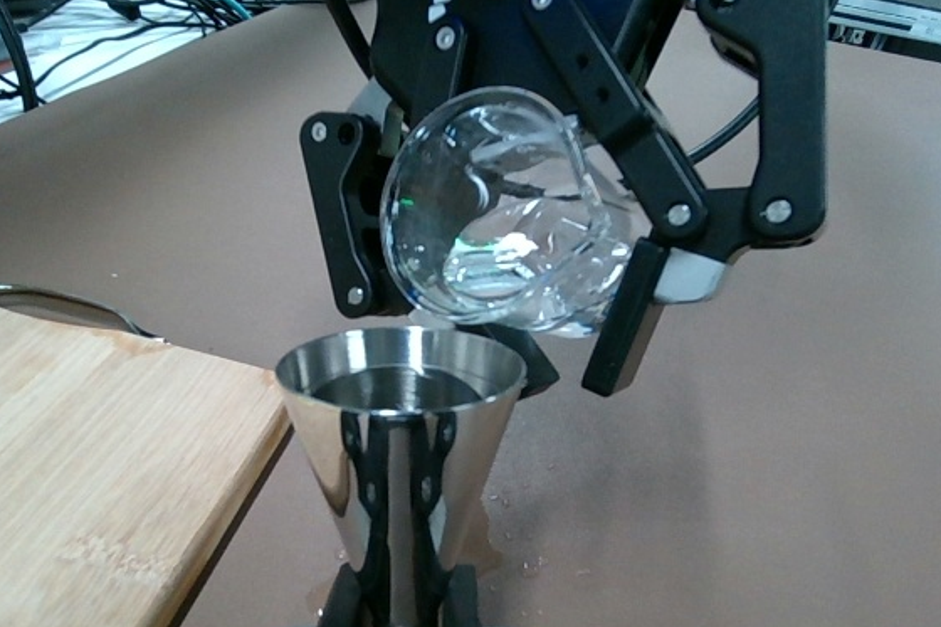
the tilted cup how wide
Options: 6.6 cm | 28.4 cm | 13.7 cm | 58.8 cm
6.6 cm
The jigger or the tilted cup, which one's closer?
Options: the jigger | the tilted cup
the jigger
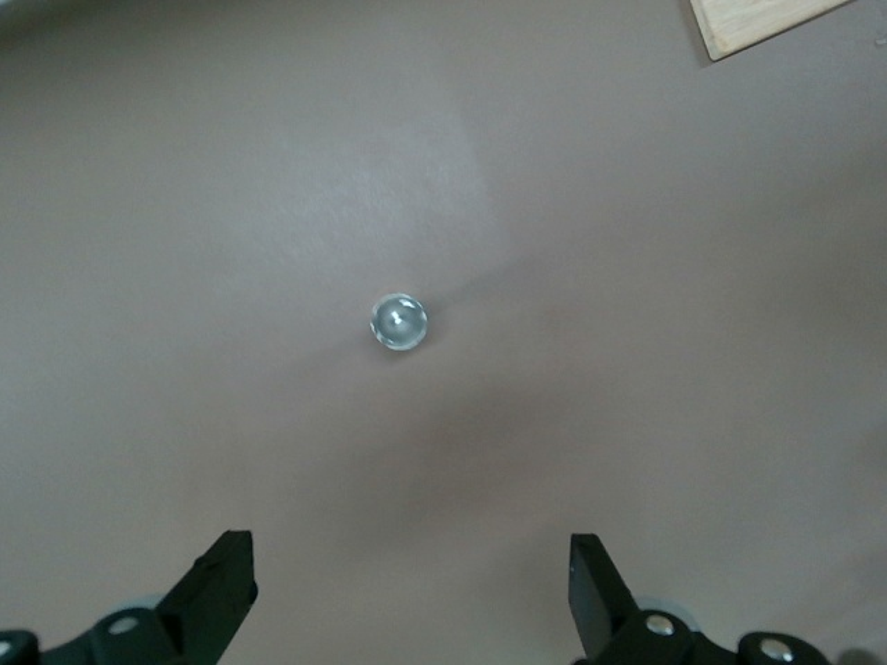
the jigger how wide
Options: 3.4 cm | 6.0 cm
6.0 cm
